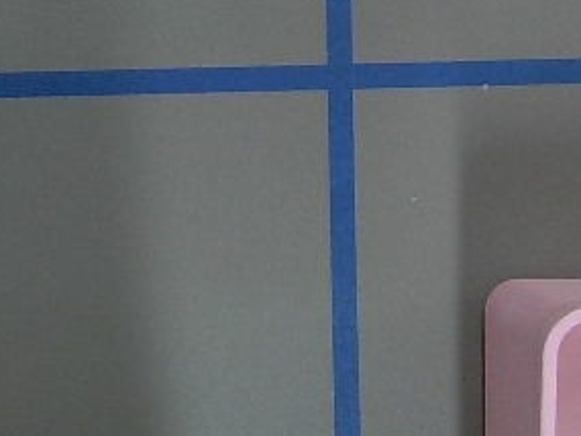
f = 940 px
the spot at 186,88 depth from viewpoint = 37.0 centimetres
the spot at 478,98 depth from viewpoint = 37.6 centimetres
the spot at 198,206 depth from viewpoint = 37.5 centimetres
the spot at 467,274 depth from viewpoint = 38.3 centimetres
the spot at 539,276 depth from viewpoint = 38.4 centimetres
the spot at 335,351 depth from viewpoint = 38.3 centimetres
